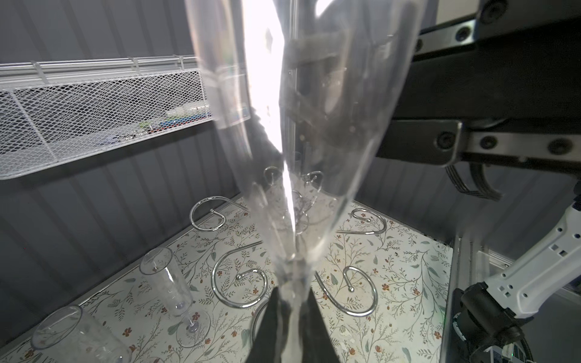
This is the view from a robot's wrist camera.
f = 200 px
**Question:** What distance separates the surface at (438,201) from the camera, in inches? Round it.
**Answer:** 27 inches

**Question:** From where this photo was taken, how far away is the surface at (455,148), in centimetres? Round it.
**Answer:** 9 centimetres

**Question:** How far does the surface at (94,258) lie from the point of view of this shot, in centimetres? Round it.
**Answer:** 52 centimetres

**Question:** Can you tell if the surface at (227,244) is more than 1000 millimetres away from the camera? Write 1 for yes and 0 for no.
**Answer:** 0

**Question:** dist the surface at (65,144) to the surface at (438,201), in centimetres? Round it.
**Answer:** 93 centimetres

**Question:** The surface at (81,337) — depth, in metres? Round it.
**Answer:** 0.25 metres

